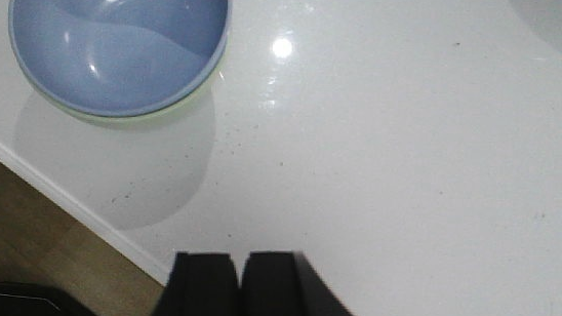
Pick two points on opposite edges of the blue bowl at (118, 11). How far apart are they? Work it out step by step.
Actual size ≈ 12.9 cm
Opposite edges: (9, 18), (228, 18)
Size in the image = 228 - 9 = 219 px
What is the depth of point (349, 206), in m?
0.34
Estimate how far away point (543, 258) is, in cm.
32.9
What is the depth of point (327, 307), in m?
0.09
